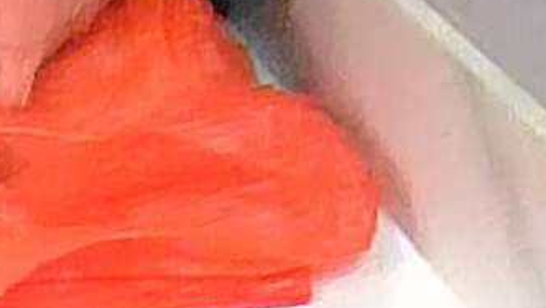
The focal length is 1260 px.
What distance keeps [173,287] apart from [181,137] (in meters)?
0.082

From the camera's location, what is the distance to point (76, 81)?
0.695m

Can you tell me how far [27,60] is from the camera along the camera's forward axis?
27.17 inches

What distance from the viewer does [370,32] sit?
720 millimetres

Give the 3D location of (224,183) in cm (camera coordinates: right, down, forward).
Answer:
(-2.6, 1.6, 68.9)

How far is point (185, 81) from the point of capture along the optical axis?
2.237 ft

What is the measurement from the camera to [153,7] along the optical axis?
0.698m

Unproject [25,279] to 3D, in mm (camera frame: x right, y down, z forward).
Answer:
(-133, 67, 671)

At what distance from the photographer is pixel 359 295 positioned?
69.2 centimetres

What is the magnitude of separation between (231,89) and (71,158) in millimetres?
96

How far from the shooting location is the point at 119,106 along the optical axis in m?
0.687

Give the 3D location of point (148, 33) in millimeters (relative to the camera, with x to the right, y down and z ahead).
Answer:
(-68, -66, 689)

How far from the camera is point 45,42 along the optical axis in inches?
27.78

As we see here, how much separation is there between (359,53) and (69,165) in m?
0.173

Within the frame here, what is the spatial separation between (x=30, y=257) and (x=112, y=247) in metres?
0.045

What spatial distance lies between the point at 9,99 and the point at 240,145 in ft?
0.440

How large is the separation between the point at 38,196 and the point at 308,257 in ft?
0.510

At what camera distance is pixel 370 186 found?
27.33 inches
